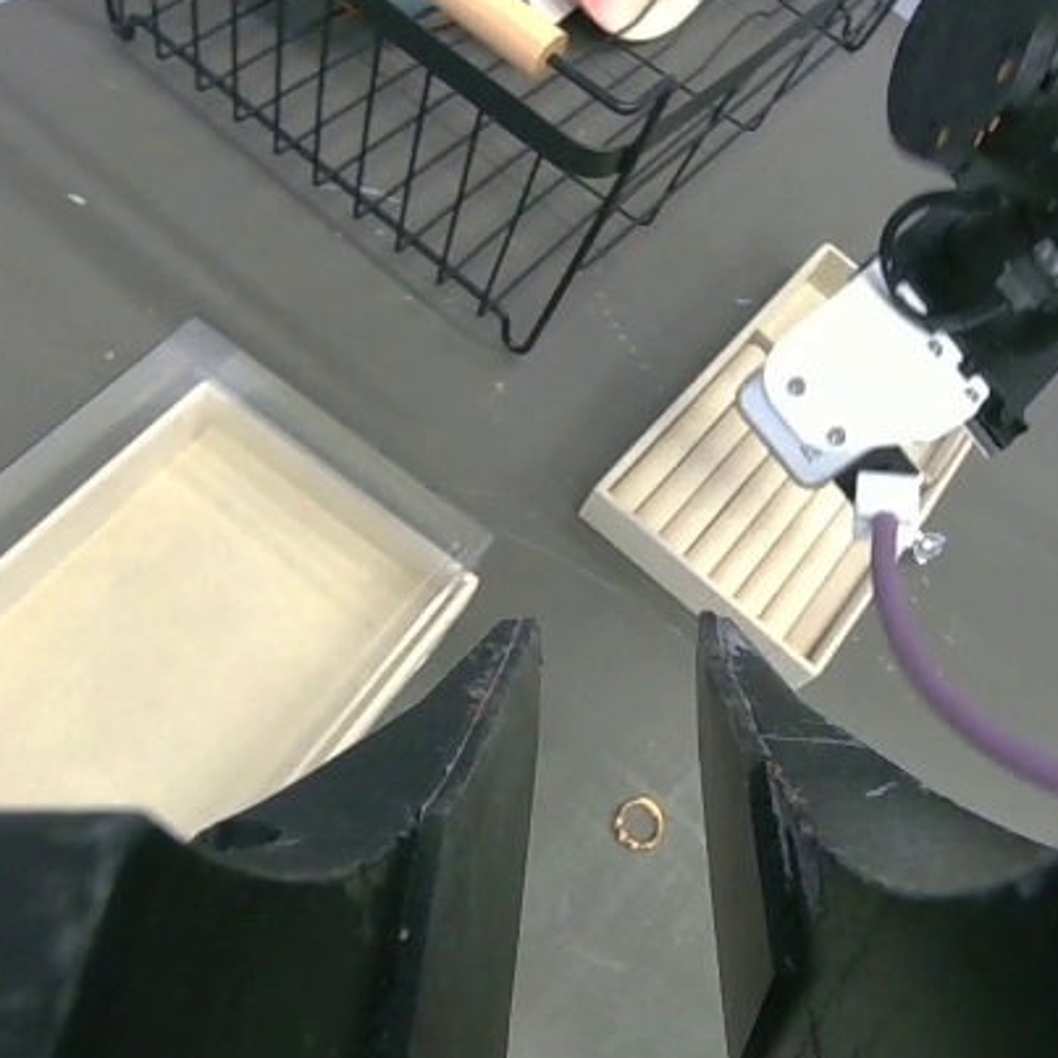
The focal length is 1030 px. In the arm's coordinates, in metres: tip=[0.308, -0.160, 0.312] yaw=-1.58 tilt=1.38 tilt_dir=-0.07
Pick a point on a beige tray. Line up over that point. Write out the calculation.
Beige tray: at (746, 547)
Spot straight below the gripper: (424, 912)
Offset right in the picture ≈ 0.139 m
Offset up in the picture ≈ 0.169 m
Picture right, in the arm's axes = (cos(yaw), sin(yaw)) = (cos(-1.58), sin(-1.58)) = (-0.009, -1.000)
Picture up, in the arm's axes = (-sin(yaw), cos(yaw)) = (1.000, -0.009)
Move = offset right × picture right + offset up × picture up = 0.139 × (-0.009, -1.000) + 0.169 × (1.000, -0.009) = (0.168, -0.141) m
New position = tip + move = (0.308, -0.160) + (0.168, -0.141) = (0.476, -0.301) m
Distance to move = √(0.168² + (-0.141)²) = 0.219 m
Lined up before the move (within 0.02 m)? 0.219 ≥ 0.02, so no
